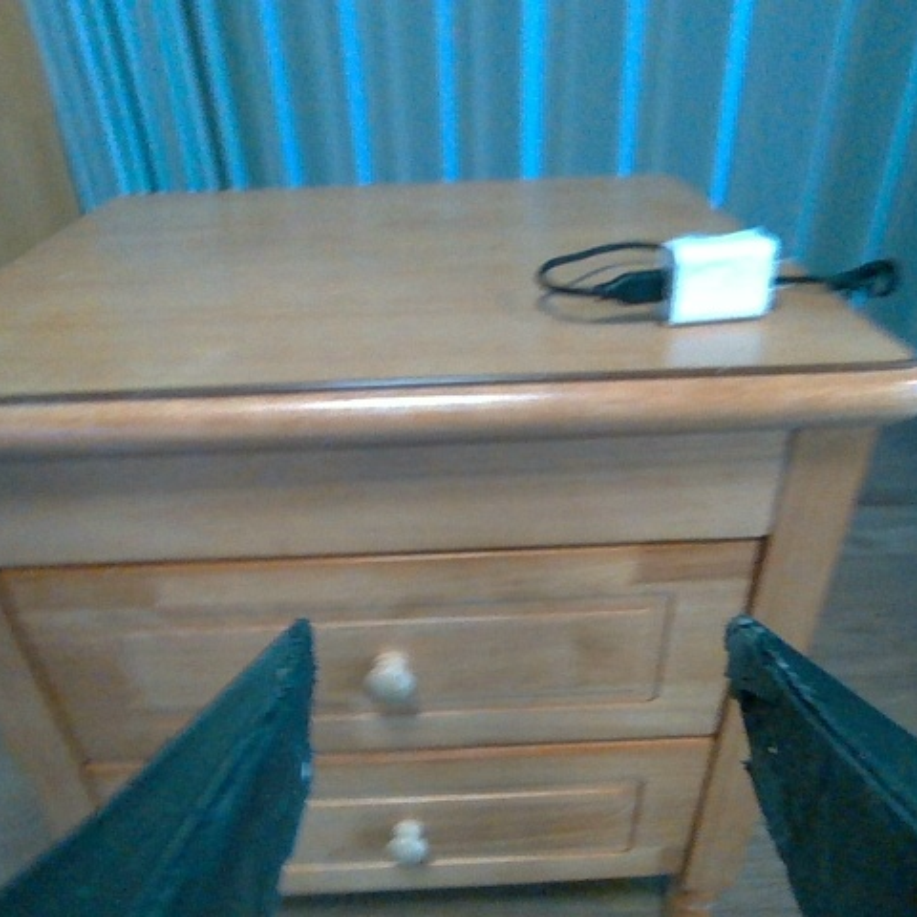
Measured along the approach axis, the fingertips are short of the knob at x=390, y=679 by 0.208 m.
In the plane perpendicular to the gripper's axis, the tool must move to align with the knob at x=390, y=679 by 0.038 m left and 0.220 m down.
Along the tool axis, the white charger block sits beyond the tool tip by 0.260 m.
